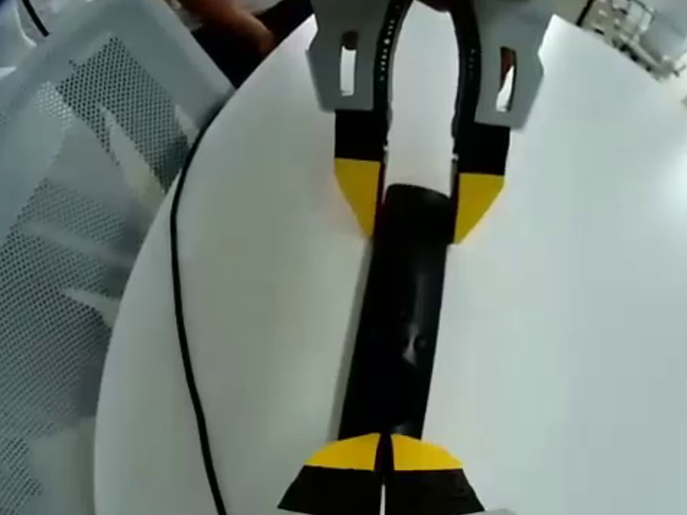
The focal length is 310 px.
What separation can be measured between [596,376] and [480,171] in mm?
143

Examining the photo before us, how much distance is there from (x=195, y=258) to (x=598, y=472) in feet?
0.927

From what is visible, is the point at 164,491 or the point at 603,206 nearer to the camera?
the point at 164,491

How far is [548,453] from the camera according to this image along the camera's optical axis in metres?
0.114

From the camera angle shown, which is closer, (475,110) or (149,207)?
(475,110)

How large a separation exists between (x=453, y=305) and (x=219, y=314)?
12.5 cm

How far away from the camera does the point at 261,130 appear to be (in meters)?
0.207

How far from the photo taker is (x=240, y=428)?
13.1 centimetres

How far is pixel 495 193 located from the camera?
0.122 m

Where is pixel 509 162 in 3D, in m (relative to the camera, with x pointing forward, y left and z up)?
(0.186, -0.115, 0.070)

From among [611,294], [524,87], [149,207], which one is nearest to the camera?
[524,87]

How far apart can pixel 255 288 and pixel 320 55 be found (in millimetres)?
118

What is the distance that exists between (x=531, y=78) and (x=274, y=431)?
0.635 ft

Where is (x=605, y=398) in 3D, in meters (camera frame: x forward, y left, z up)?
(0.120, -0.158, -0.084)

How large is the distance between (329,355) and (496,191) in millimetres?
110

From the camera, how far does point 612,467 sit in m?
0.100

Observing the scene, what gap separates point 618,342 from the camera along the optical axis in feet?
0.436

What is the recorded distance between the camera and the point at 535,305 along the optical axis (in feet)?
0.482

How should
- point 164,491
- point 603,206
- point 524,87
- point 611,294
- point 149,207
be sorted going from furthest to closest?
point 149,207 > point 603,206 > point 611,294 > point 164,491 > point 524,87

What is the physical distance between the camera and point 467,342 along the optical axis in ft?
0.467

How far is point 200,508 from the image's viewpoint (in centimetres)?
11.3

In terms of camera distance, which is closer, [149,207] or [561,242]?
[561,242]

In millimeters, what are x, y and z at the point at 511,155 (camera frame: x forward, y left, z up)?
(189, -118, 77)
